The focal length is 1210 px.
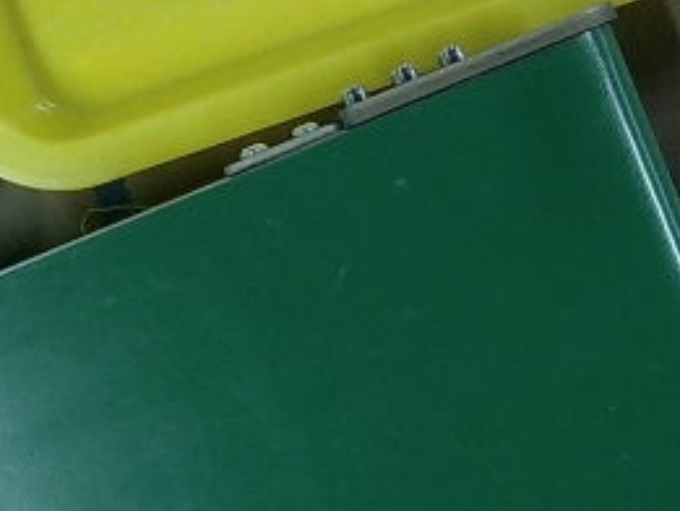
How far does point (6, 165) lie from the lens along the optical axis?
0.35m

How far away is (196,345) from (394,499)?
0.221ft

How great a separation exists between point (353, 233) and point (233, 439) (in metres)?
0.06

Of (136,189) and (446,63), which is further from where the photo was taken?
(136,189)

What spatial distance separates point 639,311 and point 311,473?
0.10 metres

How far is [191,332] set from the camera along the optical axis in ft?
1.06

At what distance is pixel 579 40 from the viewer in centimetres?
32.4

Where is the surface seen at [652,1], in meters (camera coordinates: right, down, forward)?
(0.103, -0.083, 0.390)

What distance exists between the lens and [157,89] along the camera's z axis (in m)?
0.38

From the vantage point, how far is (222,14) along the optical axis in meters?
0.38

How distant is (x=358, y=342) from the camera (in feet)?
1.07

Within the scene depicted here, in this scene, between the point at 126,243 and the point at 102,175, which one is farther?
the point at 102,175

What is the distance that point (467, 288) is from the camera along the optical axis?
0.33m

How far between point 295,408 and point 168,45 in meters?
0.13

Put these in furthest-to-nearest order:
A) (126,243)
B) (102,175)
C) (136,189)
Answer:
(136,189) > (102,175) > (126,243)

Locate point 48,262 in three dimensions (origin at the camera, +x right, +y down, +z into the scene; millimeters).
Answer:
(-75, 2, 319)

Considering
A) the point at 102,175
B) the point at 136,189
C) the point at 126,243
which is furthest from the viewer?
the point at 136,189

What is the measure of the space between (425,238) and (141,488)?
0.10 metres

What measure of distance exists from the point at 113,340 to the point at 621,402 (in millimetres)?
138

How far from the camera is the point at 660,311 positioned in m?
0.33

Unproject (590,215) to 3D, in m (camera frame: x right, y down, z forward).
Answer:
(0.068, -0.011, 0.326)

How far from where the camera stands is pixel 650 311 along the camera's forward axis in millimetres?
329
